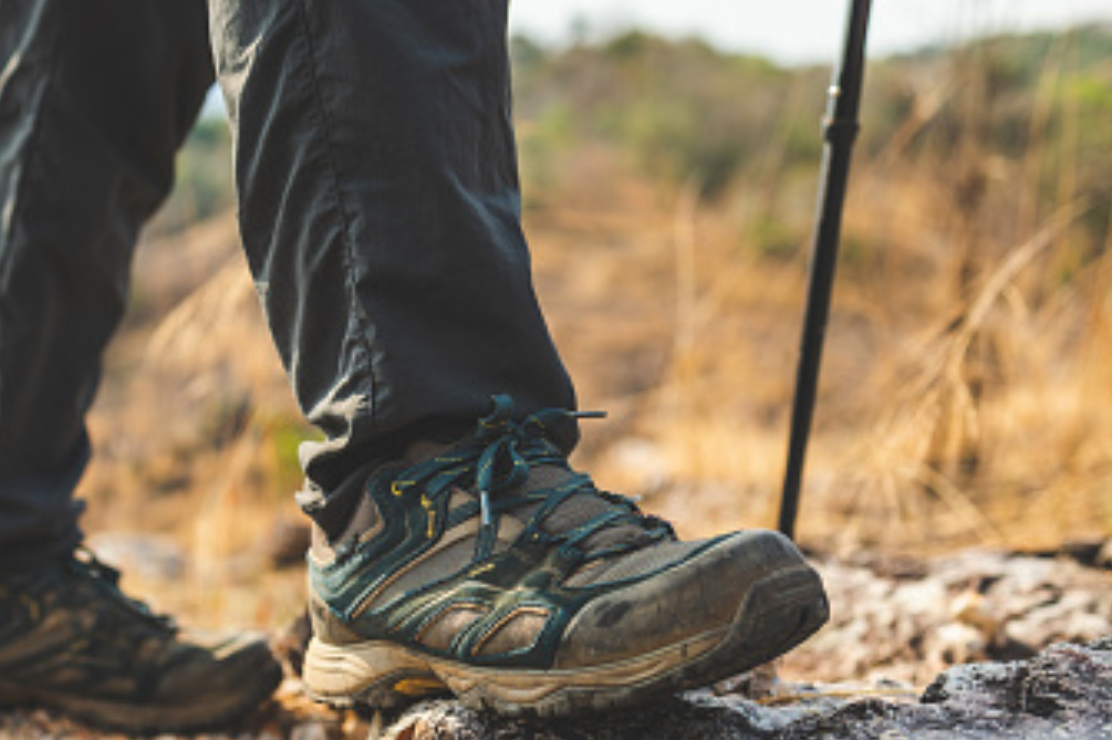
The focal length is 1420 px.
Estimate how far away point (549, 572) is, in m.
0.73
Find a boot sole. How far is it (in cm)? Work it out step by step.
Location: (575, 685)
Opposite edges: (310, 691), (828, 618)
Apparent size = √((828 - 310)² + (691 - 618)²) = 523 px
Actual size ≈ 25.7 cm
Distance from the camera = focal length · actual size / apparent size = 1420 · 25.7 / 523 = 69.8 cm
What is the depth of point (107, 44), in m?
0.92
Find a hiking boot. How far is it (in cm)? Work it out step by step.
Location: (536, 589)
Opposite edges: (310, 575), (828, 608)
Apparent size = √((828 - 310)² + (608 - 575)²) = 519 px
Actual size ≈ 26.9 cm
Distance from the camera = focal length · actual size / apparent size = 1420 · 26.9 / 519 = 73.6 cm
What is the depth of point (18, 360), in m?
0.96
